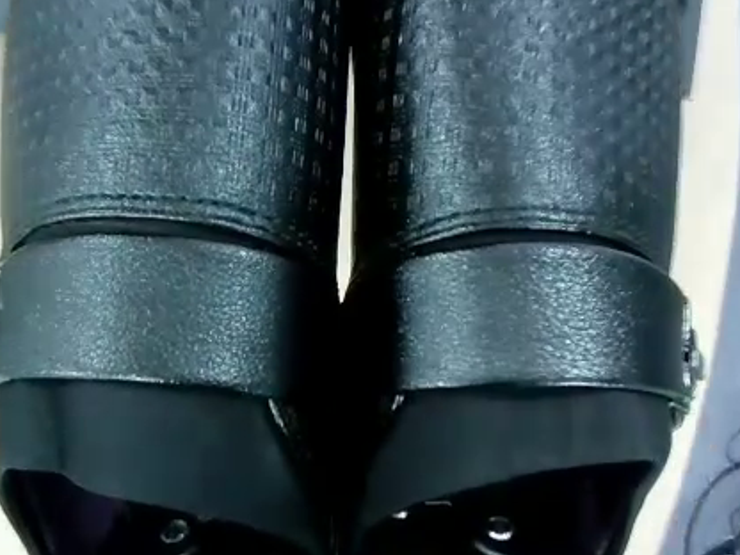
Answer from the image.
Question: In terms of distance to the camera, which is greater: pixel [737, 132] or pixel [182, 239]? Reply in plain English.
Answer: Comparing how far pixel [737, 132] and pixel [182, 239] are from the camera, the farther is pixel [737, 132].

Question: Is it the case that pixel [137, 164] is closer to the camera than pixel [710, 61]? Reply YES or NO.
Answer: YES

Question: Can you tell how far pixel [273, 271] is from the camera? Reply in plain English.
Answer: In camera coordinates, pixel [273, 271] has a depth of 3.8 in.

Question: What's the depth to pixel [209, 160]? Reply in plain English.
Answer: Pixel [209, 160] is at a depth of 3.7 in.

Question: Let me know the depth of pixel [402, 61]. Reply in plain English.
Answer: The distance from the camera to pixel [402, 61] is 4.1 in.

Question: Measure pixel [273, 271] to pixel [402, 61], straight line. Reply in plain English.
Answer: Straight-line distance, pixel [273, 271] to pixel [402, 61]: 1.7 in.

